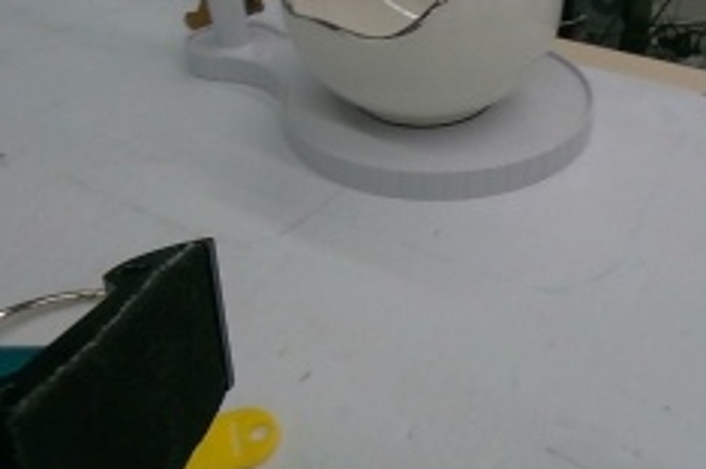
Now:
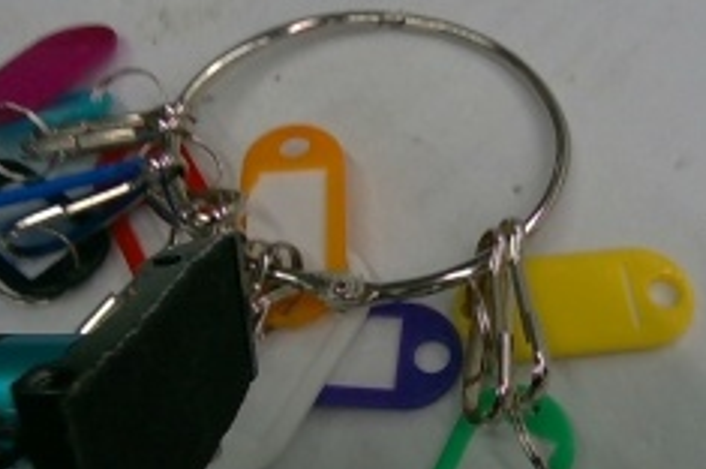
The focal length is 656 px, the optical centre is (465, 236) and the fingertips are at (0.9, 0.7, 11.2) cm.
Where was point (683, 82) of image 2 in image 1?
[290, 301]
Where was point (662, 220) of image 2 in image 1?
[266, 388]
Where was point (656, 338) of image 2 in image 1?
[252, 460]
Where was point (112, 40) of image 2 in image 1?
out of view
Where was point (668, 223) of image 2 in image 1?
[270, 389]
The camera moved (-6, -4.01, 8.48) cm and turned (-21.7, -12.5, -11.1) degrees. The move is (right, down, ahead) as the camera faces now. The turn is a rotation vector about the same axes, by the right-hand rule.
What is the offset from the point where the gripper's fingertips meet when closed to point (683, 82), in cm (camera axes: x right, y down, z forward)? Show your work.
Match in image 1: (290, 301)
Lens distortion: small
Corrected for the turn = (290, 301) rotated by (21.7, 12.5, 11.1) degrees = (449, 28)
Shift in x = 449 - 683 = -234 px
Pixels from centre = 449 - 465 = -16 px
Depth = (focal length · move right - pixels from centre · move ahead) / shift = (656 · (-6) - (-16) · 8.48) / (-234) = (-3936 - (-135.68)) / (-234) = -3800.32 / (-234) = 16.2 cm
Right of the camera = (x - centre x) · depth / focal length = (683 - 465) · 16.2 / 656 = 5.4 cm
Down from the camera = (y - centre y) · depth / focal length = (82 - 236) · 16.2 / 656 = -3.8 cm
Offset = (right, down, depth) - fingertips = (5.4, -3.8, 16.2) - (0.9, 0.7, 11.2) = (4.5, -4.5, 5.0) cm
Would closing now pinch that exact spot? no
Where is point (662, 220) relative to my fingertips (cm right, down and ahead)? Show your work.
Match in image 1: (266, 388)
Lens distortion: small
Corrected for the turn = (266, 388) rotated by (21.7, 12.5, 11.1) degrees = (416, 110)
Shift in x = 416 - 662 = -246 px
Pixels from centre = 416 - 465 = -49 px
Depth = (focal length · move right - pixels from centre · move ahead) / shift = (656 · (-6) - (-49) · 8.48) / (-246) = (-3936 - (-415.52)) / (-246) = -3520.48 / (-246) = 14.3 cm
Right of the camera = (x - centre x) · depth / focal length = (662 - 465) · 14.3 / 656 = 4.3 cm
Down from the camera = (y - centre y) · depth / focal length = (220 - 236) · 14.3 / 656 = -0.3 cm
Offset = (right, down, depth) - fingertips = (4.3, -0.3, 14.3) - (0.9, 0.7, 11.2) = (3.4, -1.0, 3.1) cm
Would closing now pinch that exact spot? no
